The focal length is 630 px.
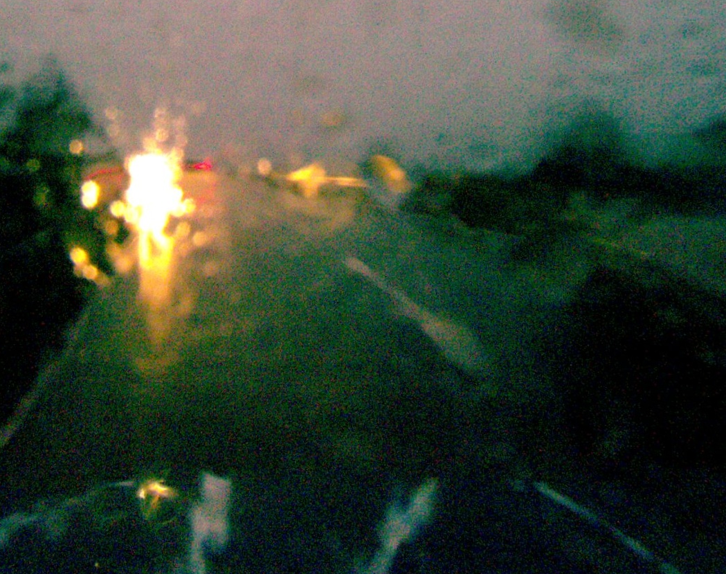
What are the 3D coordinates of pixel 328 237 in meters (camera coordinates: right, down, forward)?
(-0.74, -0.99, 13.10)

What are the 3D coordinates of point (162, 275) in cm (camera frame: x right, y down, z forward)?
(-288, -11, 884)

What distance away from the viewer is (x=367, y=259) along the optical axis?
10.4m

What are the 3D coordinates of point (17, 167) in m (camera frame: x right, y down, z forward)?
(-12.09, -3.96, 19.99)

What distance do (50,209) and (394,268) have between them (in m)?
17.1

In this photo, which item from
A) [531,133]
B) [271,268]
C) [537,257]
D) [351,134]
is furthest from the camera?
[531,133]

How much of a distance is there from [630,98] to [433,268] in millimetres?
6988

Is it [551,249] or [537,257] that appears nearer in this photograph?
[537,257]

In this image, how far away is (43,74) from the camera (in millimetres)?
28639

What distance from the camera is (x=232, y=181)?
44268 mm

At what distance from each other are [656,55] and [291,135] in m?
1.57

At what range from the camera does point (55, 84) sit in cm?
2855

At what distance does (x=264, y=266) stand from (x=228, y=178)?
41162 millimetres

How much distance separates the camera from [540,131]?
25.2 metres

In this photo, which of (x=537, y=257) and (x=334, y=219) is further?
(x=537, y=257)

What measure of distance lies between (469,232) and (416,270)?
440cm

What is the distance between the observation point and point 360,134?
2845 millimetres

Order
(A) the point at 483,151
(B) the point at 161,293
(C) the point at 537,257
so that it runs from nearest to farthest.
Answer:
(B) the point at 161,293 → (C) the point at 537,257 → (A) the point at 483,151

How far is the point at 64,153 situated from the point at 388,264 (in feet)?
69.4

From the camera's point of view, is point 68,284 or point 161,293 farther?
point 68,284

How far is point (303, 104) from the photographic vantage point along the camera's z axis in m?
3.06

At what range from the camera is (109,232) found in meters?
14.5

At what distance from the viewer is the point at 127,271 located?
371 inches
